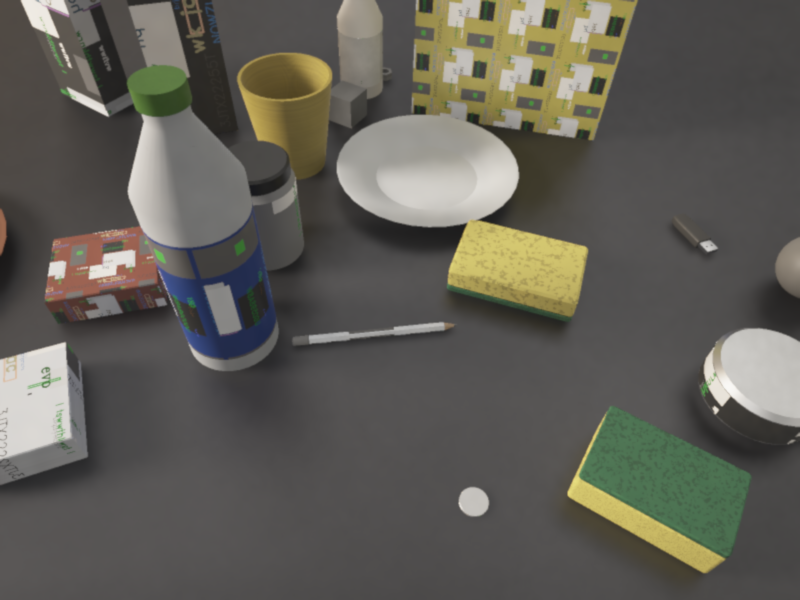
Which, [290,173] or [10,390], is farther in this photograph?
[290,173]

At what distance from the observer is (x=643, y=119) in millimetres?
704

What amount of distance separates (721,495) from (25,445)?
0.44m

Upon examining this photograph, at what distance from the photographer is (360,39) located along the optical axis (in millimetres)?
661

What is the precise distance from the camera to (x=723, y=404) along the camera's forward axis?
16.97 inches

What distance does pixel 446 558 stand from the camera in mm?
375

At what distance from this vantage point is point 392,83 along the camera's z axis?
74.2cm

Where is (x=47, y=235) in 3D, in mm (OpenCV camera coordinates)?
(-325, -60, 553)

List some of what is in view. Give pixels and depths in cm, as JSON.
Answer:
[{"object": "bottle", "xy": [200, 226], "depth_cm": 35.1}, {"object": "cup", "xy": [290, 116], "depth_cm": 54.8}]

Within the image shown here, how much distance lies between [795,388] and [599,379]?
0.430ft

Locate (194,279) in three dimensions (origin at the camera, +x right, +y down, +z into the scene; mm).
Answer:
(-131, -13, 382)

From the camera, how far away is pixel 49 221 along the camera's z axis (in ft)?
1.85

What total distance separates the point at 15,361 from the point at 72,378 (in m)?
0.04

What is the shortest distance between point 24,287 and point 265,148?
0.24 metres

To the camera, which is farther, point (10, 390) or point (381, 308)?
point (381, 308)

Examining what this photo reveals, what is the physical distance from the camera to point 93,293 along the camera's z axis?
472 mm

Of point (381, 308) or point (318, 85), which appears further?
point (318, 85)

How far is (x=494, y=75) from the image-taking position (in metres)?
0.64
